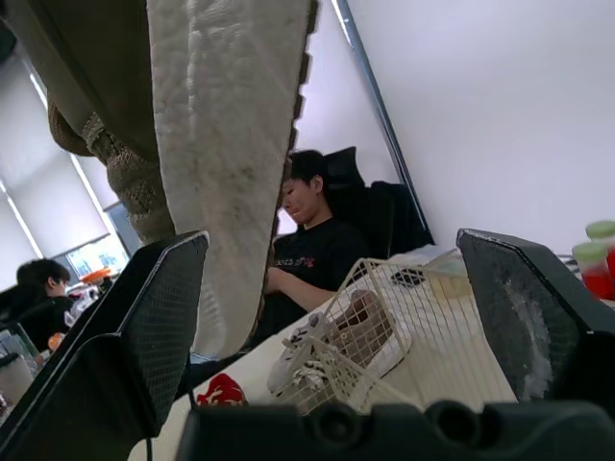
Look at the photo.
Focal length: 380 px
[request] depth of the spot at (181, 330)
I need it in cm. A rough figure will do. Tell me briefly.
[reply] Its depth is about 9 cm.
[request] depth of the spot at (375, 297)
I need it in cm. A rough figure will do. Tell me briefly.
[reply] Its depth is about 60 cm.
[request] depth of the spot at (175, 47)
I need it in cm. A rough figure will do. Tell me briefly.
[reply] Its depth is about 11 cm.
[request] depth of the spot at (526, 313)
I need it in cm. A rough figure will do. Tell me briefly.
[reply] Its depth is about 7 cm.
[request] depth of the spot at (381, 337)
I need it in cm. A rough figure will do. Tell me briefly.
[reply] Its depth is about 58 cm.
